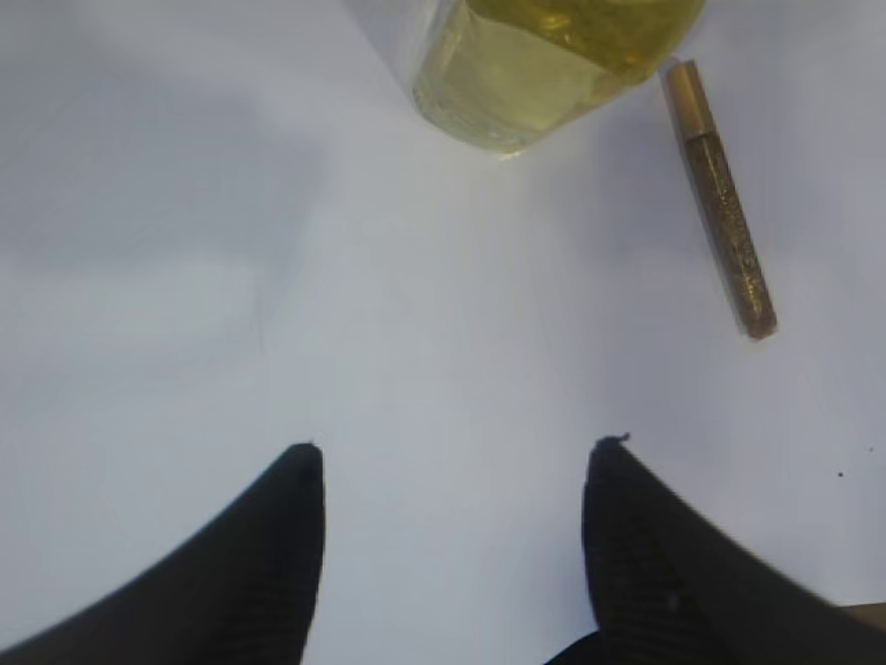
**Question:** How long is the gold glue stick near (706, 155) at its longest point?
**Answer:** Approximately 12.9 centimeters.

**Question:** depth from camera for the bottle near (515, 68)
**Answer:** Approximately 19.1 centimeters.

